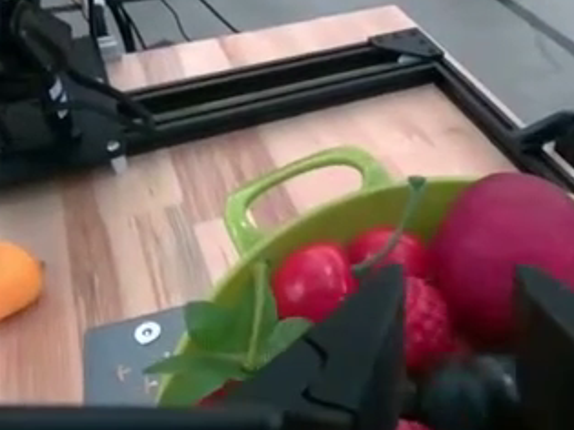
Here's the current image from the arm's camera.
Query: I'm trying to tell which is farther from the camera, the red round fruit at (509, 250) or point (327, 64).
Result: That would be point (327, 64).
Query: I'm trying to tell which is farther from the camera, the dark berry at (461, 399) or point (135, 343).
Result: That would be point (135, 343).
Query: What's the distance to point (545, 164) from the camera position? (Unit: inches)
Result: Depth: 18.4 in.
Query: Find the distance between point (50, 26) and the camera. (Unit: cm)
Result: It's roughly 47.0 cm from the lens.
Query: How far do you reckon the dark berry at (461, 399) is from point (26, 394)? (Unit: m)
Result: Estimated: 0.325 m.
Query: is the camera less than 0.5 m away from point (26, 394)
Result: Yes.
